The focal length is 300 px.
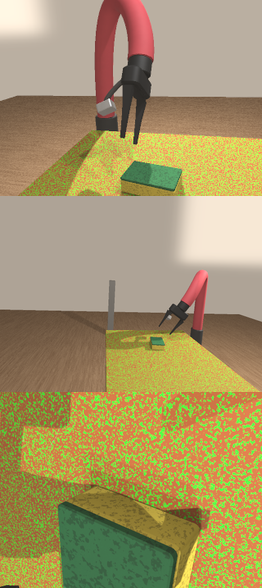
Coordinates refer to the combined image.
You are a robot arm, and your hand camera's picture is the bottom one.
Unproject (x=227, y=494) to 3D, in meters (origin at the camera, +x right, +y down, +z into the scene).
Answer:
(0.046, 0.002, 0.141)

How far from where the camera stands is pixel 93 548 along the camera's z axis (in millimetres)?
161

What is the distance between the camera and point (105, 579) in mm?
165

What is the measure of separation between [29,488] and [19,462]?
0.068ft

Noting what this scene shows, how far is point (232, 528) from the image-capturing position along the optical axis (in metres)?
0.146

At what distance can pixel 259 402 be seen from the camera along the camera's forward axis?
0.120m

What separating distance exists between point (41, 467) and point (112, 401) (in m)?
0.084

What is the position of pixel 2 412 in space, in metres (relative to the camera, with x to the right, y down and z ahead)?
(-0.093, -0.056, 0.220)

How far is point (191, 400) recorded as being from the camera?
5.36 inches

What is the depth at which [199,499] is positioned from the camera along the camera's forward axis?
15.1 cm

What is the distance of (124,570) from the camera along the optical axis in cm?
15.3

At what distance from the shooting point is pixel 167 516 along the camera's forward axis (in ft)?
0.525

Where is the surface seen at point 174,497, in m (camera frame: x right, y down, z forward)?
(0.023, 0.004, 0.160)

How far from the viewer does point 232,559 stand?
15.2cm
